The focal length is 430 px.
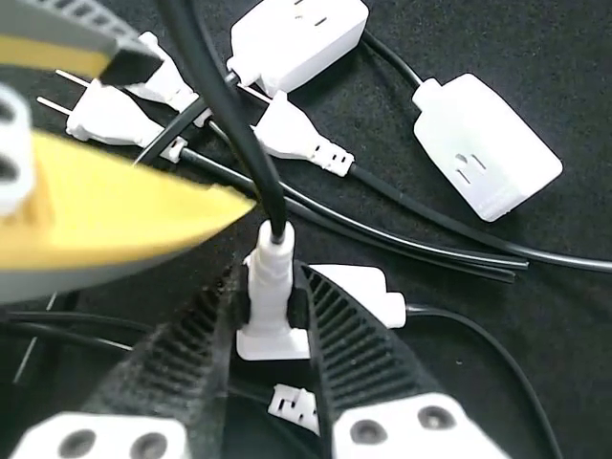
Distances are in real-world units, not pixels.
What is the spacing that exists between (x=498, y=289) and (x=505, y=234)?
2.2cm

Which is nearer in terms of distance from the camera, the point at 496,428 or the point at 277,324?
the point at 277,324

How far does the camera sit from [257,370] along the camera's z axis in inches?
5.82

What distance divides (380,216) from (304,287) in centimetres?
6.0

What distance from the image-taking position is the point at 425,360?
0.155 m

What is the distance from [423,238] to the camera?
0.541 feet

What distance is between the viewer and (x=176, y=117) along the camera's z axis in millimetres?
166

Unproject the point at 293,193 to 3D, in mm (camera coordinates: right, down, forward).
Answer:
(-3, -11, 161)

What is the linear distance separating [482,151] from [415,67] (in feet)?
0.180

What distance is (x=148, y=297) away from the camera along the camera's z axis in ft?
0.495

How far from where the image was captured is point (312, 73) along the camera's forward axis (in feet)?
0.554

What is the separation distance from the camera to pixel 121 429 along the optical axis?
0.068 meters

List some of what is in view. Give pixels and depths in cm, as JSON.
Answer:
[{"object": "white plug", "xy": [273, 338], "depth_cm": 13.1}]

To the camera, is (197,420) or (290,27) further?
(290,27)

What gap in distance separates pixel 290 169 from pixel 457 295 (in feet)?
0.256

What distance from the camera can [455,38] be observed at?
0.187m

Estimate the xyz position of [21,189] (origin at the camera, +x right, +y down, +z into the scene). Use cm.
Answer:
(-3.9, -0.5, 6.1)

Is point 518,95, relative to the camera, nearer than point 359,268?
No
